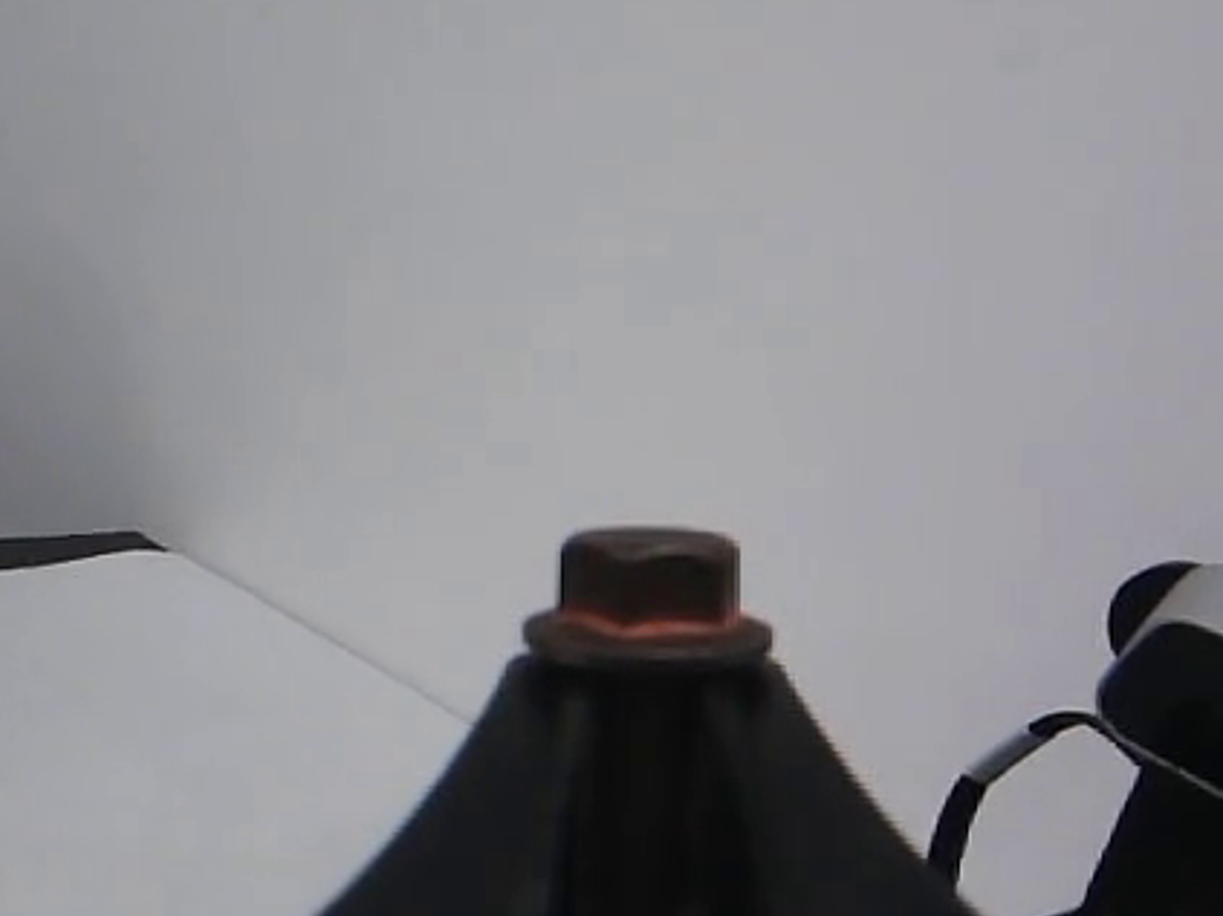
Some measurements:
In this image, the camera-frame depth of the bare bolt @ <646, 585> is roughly 0.11 meters.
